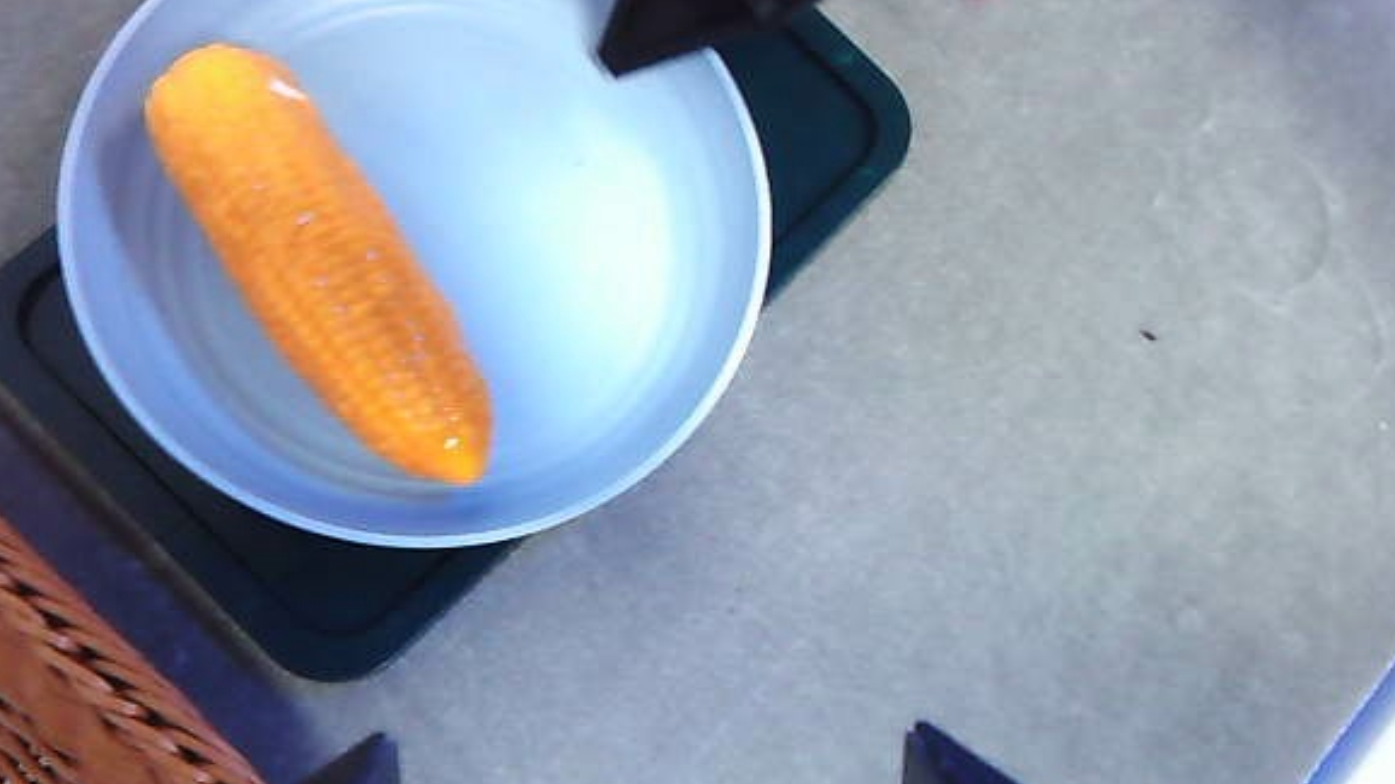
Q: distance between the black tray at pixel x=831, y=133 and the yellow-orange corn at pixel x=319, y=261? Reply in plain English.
Around 181 millimetres, point to point.
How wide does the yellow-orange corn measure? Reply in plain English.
Around 46 millimetres across.
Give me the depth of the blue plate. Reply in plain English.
About 359 millimetres from the camera.
